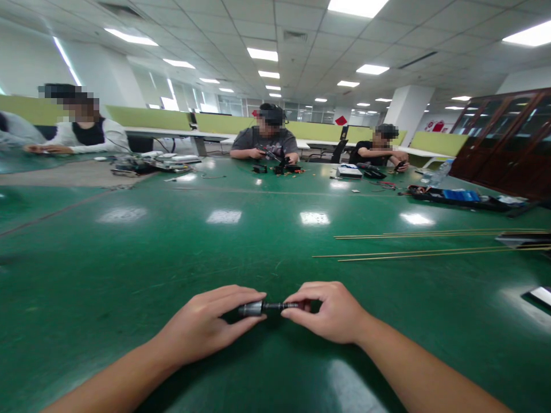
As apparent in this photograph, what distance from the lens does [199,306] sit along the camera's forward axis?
237 mm

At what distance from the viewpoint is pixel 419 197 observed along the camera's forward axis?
800 millimetres

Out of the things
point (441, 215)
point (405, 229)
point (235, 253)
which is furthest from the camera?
point (441, 215)

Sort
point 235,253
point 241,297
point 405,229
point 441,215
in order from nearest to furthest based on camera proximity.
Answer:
point 241,297
point 235,253
point 405,229
point 441,215

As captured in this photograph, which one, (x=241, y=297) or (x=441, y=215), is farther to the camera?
(x=441, y=215)

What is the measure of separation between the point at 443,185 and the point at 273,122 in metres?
1.410

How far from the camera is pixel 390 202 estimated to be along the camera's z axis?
2.476 ft

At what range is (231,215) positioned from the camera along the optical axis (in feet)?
2.096

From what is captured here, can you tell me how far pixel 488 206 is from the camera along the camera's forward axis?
2.233 feet

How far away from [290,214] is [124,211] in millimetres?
556

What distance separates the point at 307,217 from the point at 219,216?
300mm

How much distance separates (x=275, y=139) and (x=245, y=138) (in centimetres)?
24.7

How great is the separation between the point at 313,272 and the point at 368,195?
64.3cm

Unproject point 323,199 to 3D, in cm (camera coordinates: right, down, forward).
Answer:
(22.5, -4.5, 79.5)

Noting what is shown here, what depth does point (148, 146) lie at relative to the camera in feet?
9.878

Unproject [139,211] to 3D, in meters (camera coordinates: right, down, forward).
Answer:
(-0.449, 0.023, 0.694)

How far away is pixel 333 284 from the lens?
0.259 m

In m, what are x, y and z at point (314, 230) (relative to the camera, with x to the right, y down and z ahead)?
(0.127, 0.099, 0.550)

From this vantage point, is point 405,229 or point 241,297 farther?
point 405,229

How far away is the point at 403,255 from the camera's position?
42.4cm

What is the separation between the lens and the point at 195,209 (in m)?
0.694

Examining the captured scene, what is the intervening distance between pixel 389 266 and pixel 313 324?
28.0 cm
